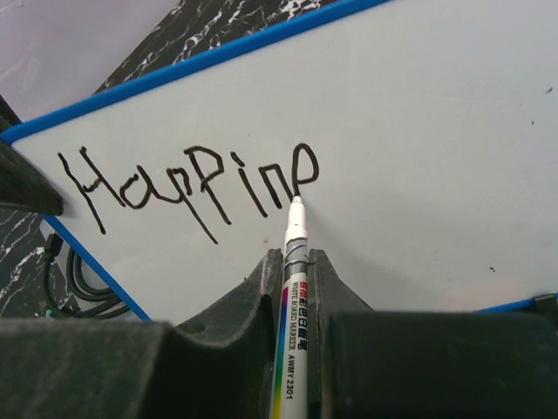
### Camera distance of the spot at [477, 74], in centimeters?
roughly 14.7 cm

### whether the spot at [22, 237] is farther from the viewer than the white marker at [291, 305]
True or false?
true

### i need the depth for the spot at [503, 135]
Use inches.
roughly 6.1 in

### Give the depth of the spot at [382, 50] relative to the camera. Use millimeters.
roughly 147 mm

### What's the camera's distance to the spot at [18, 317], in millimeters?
roughly 442 mm

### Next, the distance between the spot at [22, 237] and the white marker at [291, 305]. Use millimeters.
roughly 521 mm

